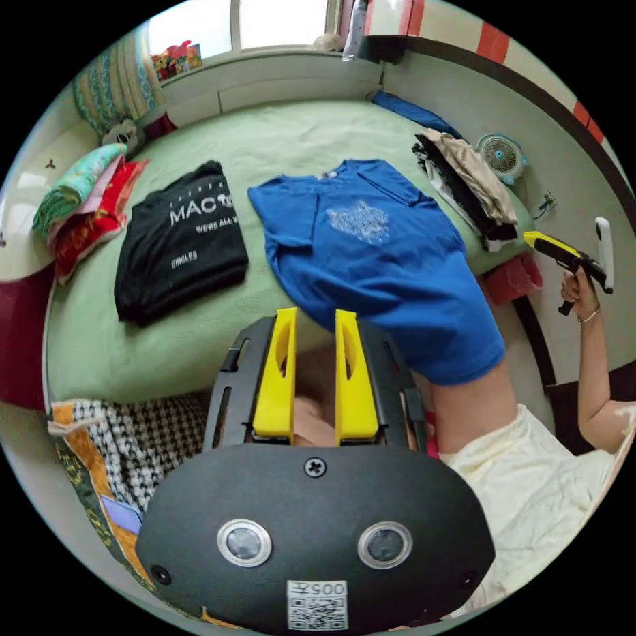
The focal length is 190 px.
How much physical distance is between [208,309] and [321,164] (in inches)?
21.80

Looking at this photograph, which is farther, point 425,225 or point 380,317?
point 425,225

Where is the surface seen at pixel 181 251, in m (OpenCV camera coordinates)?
(-0.302, -0.149, 0.348)

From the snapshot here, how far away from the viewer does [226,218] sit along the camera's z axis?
1.285 feet

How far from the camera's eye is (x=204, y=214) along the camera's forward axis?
377 mm

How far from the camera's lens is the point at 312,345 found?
0.404m

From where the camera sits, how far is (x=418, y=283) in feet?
1.191

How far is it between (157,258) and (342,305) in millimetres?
435

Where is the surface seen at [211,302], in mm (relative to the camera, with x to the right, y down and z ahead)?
(-219, -33, 360)

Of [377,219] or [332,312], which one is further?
[377,219]

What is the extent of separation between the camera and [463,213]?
0.451m

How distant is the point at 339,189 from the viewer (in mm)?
463

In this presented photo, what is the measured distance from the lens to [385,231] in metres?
0.415

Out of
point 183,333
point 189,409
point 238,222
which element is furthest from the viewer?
point 189,409

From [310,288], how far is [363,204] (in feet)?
0.930

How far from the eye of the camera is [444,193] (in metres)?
0.474

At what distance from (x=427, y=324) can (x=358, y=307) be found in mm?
141

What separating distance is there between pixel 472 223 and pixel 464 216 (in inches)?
1.28

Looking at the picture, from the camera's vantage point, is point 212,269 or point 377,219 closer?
point 212,269

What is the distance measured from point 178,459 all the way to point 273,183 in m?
0.877

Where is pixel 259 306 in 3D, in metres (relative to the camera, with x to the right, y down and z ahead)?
(-0.117, -0.023, 0.371)

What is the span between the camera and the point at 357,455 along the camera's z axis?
4.9 centimetres

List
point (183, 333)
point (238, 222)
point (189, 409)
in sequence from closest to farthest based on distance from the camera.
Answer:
point (183, 333) → point (238, 222) → point (189, 409)
